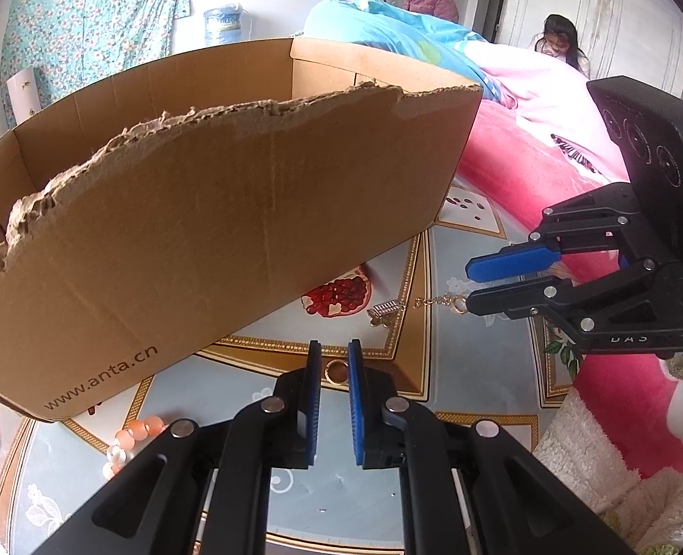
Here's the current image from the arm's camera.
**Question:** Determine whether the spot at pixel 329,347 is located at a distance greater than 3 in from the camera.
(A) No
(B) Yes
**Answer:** B

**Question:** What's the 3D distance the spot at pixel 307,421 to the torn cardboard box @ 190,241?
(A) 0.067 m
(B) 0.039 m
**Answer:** A

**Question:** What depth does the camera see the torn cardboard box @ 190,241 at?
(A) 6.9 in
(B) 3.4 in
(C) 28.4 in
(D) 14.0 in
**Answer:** B

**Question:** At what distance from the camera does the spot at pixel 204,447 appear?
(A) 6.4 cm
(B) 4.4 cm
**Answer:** A

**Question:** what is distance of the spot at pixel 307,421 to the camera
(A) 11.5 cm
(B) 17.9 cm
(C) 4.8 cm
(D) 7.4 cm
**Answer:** D

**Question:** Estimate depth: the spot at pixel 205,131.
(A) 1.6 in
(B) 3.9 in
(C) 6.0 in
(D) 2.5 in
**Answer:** D

